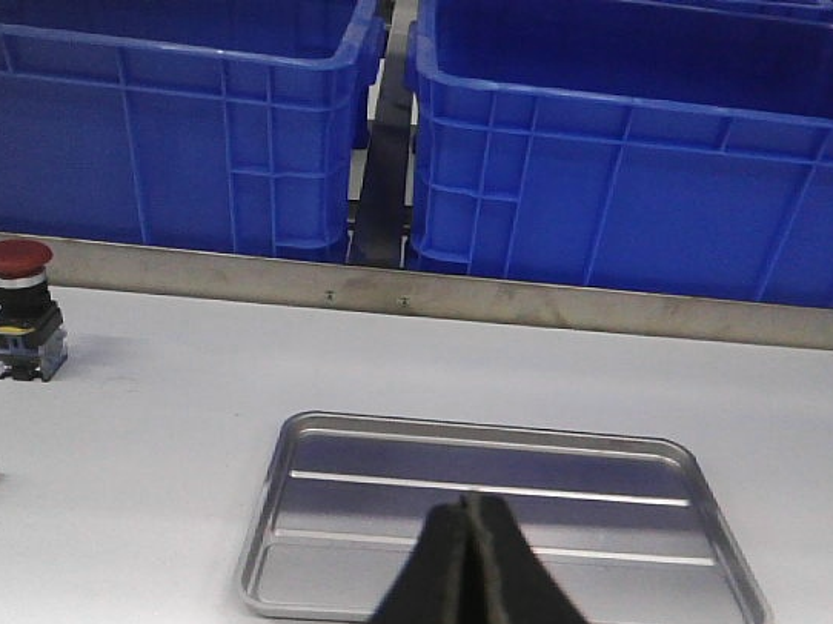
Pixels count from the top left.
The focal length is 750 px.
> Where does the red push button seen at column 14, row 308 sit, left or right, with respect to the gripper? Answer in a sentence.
The red push button seen at column 14, row 308 is positioned to the gripper's left.
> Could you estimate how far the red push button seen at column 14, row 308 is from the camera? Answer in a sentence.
In this image, the depth of the red push button seen at column 14, row 308 is roughly 43.3 centimeters.
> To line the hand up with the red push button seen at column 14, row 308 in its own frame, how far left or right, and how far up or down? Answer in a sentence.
To line the gripper up with the red push button seen at column 14, row 308 in its own frame, it should move 25.5 centimeters to the left and 5.8 centimeters down.
